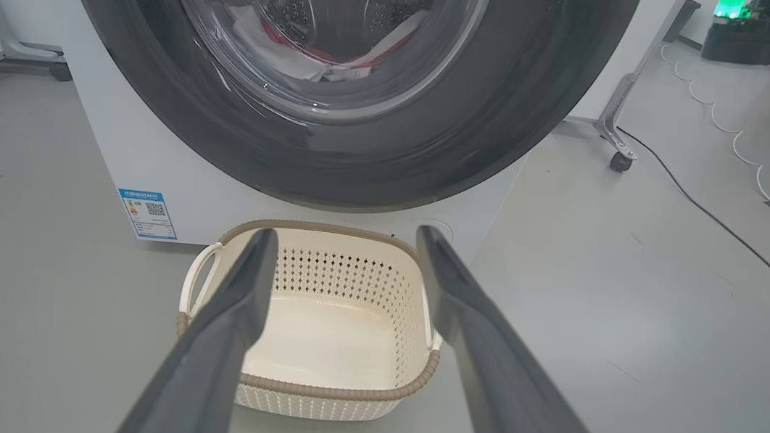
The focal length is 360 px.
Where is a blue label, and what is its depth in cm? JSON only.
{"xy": [146, 213], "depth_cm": 50.8}
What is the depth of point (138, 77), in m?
0.35
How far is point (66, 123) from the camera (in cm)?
80.4
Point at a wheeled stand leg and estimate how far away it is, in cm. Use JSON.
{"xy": [621, 156], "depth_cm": 91.6}
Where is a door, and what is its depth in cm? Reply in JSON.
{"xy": [167, 117], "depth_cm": 36.3}
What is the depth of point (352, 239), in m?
0.46
